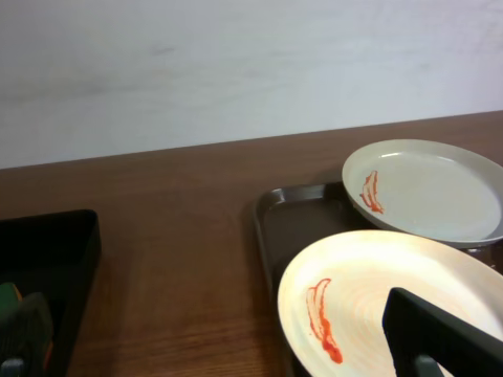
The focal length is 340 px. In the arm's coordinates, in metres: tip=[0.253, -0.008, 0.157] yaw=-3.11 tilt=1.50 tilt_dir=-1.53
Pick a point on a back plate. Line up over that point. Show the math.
Back plate: at (436, 192)
Where the gripper would land: below the image
Error right in the image ~ 0.250 m
Error up in the image ~ 0.289 m
Image right, in the arm's axes = (cos(yaw), sin(yaw)) = (cos(-3.11), sin(-3.11)) = (-1.000, -0.032)
Image up, in the arm's axes = (-sin(yaw), cos(yaw)) = (0.032, -1.000)
Move = error right * image right + error up * image up = 0.250 * (-1.000, -0.032) + 0.289 * (0.032, -1.000) = (-0.241, -0.297) m
Goal = tip + move = (0.253, -0.008) + (-0.241, -0.297) = (0.012, -0.305) m
Distance to move = sqrt((-0.241)**2 + (-0.297)**2) = 0.382 m
Lined up before moving (within 0.02 m)? 0.382 >= 0.02, so no
